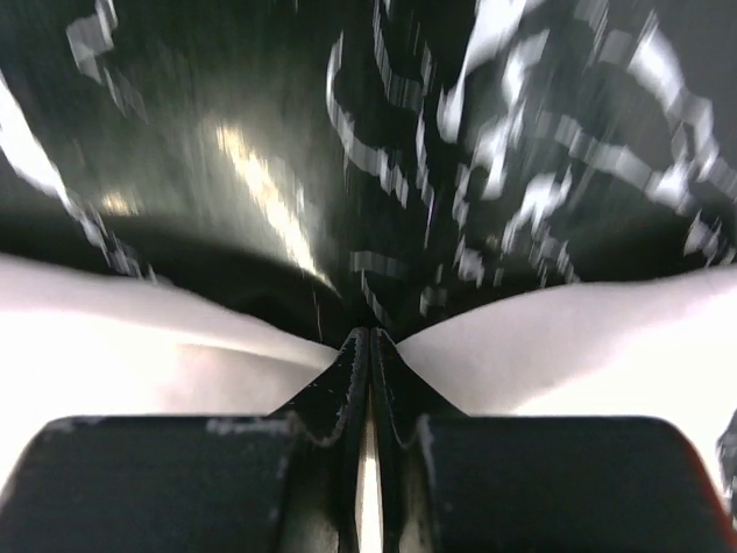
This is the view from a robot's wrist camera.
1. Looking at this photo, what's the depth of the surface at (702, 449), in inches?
Close to 7.0 inches.
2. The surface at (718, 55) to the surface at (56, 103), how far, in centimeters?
The distance is about 15.7 centimeters.
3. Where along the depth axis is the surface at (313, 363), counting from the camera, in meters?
Its depth is about 0.149 meters.
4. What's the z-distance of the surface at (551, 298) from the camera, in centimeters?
Depth: 13.8 centimeters.
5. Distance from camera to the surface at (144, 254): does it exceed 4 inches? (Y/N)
Y
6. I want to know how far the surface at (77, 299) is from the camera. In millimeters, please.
Roughly 136 millimeters.
